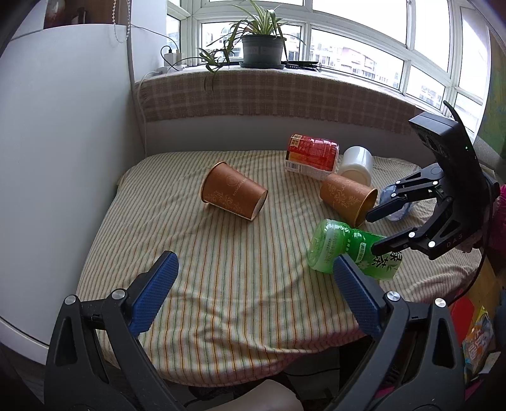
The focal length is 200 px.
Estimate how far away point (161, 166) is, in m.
0.406
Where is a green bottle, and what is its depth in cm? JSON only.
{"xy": [332, 239], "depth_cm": 19.7}
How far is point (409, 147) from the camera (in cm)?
56.6
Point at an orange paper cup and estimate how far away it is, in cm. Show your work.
Pixel: (225, 187)
Edges: (223, 209), (243, 175)
Apparent size = √((243 - 223)² + (209 - 175)²) = 39 px
Physical size ≈ 5.6 cm
Distance = focal length · physical size / apparent size = 200 · 5.6 / 39 = 28.7 cm
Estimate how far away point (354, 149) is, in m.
0.359
